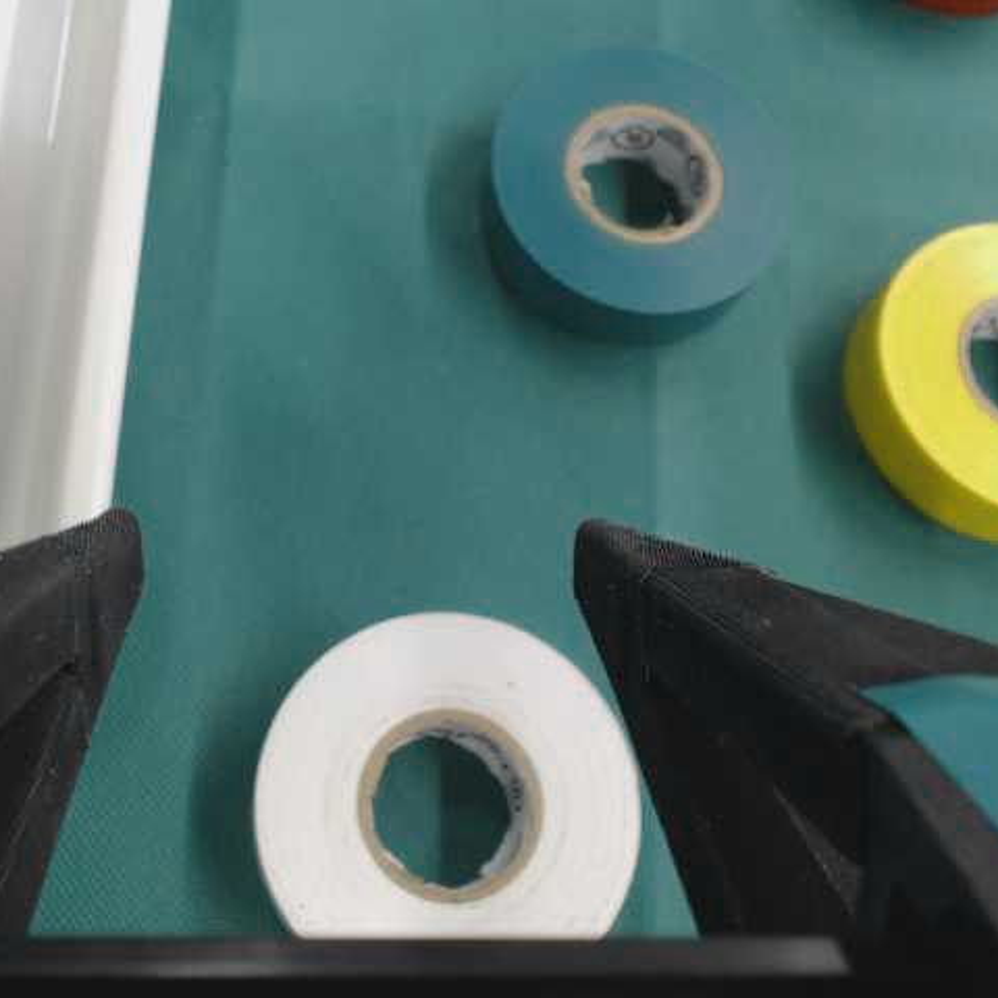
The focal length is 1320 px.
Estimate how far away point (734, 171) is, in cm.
31.1
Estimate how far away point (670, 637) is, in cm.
13.6
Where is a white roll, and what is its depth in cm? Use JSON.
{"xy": [470, 680], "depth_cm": 26.4}
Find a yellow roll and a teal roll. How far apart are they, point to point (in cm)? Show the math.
Yellow roll: at (936, 437), depth ≈ 29.2 cm
Teal roll: at (603, 275), depth ≈ 29.8 cm
Gap in the image plane ≈ 8.1 cm
Depth gap = 29.8 − 29.2 = 0.6 cm
Distance = √(gap in the image plane² + depth gap²) = √(8.1² + 0.6²) = 8.1 cm
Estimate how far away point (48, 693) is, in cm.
14.3
